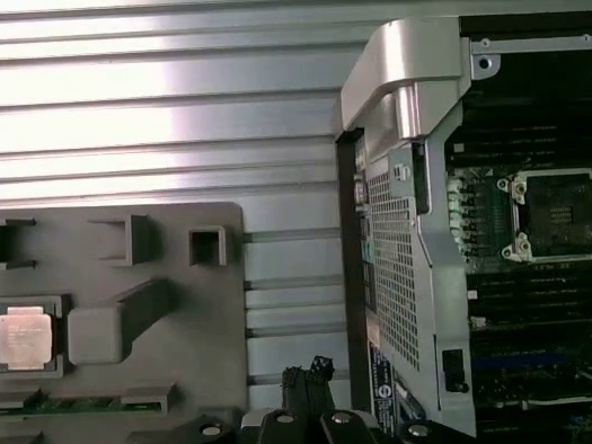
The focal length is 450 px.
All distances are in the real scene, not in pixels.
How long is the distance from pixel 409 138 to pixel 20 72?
33.5cm

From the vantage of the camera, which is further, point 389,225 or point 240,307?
point 240,307

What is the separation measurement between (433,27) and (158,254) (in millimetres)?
264

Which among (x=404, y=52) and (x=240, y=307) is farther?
(x=240, y=307)

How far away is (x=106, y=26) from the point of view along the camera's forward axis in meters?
0.369

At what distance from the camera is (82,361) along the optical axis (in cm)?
22.5

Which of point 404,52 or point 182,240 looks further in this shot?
point 182,240

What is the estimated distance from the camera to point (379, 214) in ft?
0.986

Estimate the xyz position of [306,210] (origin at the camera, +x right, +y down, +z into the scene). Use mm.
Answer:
(8, -10, 379)

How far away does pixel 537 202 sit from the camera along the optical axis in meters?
0.369

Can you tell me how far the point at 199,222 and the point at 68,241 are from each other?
0.109 meters

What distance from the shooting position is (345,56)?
0.381m

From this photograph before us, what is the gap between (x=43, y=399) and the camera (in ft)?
1.162

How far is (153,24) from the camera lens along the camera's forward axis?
37.2cm

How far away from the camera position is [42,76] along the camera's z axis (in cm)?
36.6

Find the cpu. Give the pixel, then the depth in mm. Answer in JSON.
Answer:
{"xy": [25, 336], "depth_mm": 342}

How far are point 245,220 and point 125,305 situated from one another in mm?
147

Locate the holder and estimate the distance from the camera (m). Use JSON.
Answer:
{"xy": [201, 321], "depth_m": 0.367}

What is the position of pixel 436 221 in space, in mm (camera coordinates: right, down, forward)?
(70, 0, 227)
